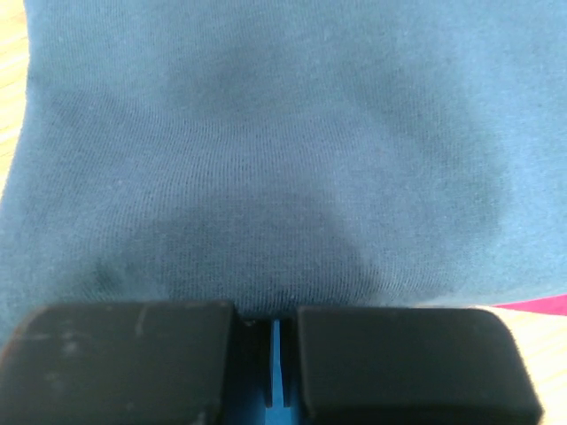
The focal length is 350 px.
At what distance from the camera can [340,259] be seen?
2.91 inches

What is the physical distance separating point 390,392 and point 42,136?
9.6cm

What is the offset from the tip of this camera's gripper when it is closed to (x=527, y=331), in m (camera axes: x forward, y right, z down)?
(0.038, 0.135, 0.047)

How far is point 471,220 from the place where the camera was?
0.269 ft

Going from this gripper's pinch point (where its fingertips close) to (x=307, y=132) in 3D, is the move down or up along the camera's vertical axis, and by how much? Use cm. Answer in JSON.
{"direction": "up", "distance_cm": 3.8}

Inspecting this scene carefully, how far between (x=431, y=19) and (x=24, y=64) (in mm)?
186

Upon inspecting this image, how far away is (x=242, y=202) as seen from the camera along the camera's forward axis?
7.7 centimetres

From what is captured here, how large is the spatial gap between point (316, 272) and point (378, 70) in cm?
5.8

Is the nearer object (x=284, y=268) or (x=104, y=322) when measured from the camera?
(x=104, y=322)

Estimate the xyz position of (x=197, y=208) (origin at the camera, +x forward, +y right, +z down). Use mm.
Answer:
(76, -19, -1)

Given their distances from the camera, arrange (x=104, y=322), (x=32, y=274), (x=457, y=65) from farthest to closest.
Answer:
1. (x=457, y=65)
2. (x=32, y=274)
3. (x=104, y=322)

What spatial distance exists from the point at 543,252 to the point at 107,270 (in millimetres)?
102

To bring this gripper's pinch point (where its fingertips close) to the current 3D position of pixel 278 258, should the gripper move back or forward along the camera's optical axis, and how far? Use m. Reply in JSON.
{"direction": "back", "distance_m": 0.076}

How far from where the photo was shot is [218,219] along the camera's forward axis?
2.98 inches

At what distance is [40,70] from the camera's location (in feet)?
0.309

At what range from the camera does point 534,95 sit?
0.306 feet

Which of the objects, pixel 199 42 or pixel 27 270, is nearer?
pixel 27 270

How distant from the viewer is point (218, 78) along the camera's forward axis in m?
0.094

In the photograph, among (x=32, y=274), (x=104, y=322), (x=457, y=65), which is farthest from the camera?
(x=457, y=65)

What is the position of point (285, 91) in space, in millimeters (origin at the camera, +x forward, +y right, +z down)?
(92, 0, -32)

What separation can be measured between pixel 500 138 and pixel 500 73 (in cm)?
2.0

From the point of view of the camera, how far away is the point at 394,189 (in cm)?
8.2

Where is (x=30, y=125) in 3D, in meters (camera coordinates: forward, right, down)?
(0.088, -0.065, -0.022)

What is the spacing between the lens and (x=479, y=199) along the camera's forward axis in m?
0.084

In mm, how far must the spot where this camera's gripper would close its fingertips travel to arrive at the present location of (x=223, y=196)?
76
